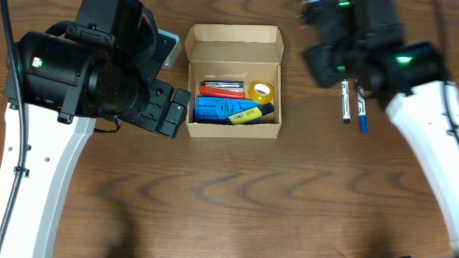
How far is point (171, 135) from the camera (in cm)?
55.0
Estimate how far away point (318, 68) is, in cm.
65.1
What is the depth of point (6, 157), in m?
0.369
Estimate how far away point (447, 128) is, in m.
0.451
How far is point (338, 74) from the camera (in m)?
0.661
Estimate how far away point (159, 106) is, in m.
0.535
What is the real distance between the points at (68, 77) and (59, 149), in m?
0.063
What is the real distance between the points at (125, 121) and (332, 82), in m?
0.320
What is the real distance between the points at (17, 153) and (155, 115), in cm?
19.3
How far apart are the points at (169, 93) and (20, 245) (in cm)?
24.4
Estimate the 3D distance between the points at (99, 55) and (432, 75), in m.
0.354
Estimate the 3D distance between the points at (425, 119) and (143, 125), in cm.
33.1
